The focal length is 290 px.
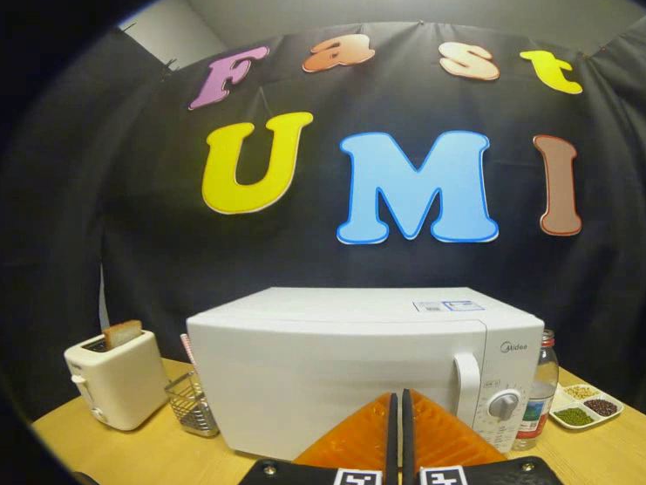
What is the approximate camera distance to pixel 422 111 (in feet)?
2.00

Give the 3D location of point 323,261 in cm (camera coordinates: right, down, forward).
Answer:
(0.1, 4.6, 62.0)

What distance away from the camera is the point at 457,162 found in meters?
0.56

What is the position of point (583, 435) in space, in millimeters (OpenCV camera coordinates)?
(363, 321, 184)

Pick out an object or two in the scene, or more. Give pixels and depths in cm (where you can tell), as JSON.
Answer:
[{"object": "cream toaster", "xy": [114, 379]}, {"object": "wire mesh basket", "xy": [193, 405]}, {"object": "pale wooden table", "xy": [616, 469]}, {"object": "white boxy microwave", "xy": [354, 365], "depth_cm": 24.7}, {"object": "clear bottle", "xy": [538, 392]}, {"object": "white vertical door handle", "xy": [468, 383], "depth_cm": 20.1}]

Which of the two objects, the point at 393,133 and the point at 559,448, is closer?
the point at 559,448

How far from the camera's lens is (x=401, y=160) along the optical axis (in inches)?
23.55

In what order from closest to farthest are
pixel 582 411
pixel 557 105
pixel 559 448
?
pixel 559 448, pixel 582 411, pixel 557 105

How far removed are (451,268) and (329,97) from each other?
1.944ft

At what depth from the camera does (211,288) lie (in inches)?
26.94

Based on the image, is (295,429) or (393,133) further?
(393,133)

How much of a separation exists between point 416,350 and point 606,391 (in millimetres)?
764

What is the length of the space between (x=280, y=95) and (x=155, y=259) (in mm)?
623

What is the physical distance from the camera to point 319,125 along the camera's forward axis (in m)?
0.67

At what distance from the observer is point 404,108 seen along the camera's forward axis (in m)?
0.62

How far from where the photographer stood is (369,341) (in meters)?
0.25

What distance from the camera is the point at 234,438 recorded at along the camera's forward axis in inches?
11.09

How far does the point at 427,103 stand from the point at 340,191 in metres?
0.35
